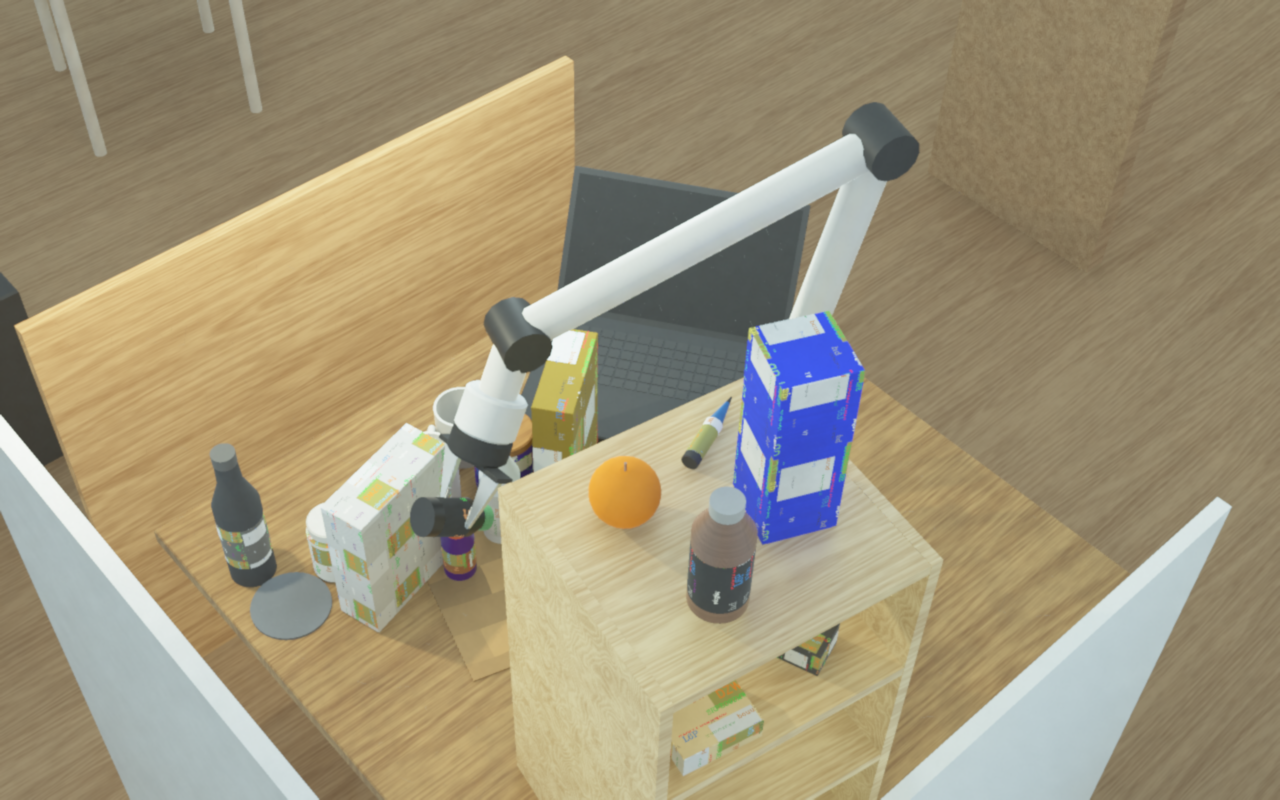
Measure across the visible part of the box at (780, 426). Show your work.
Actual size ≈ 10.5 cm
Endpoints: (739, 422), (853, 434)
Size in the image = sqrt((853 - 739)^2 + (434 - 422)^2) = 115 px
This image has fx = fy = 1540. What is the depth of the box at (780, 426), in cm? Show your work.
Depth = focal length * actual size / size in the image = 1540 * 10.5 / 115 = 140.6 cm
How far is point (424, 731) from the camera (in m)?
1.85
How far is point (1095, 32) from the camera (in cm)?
307.8
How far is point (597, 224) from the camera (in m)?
2.29
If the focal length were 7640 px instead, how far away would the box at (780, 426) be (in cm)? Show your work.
Depth = focal length * actual size / size in the image = 7640 * 10.5 / 115 = 697.6 cm
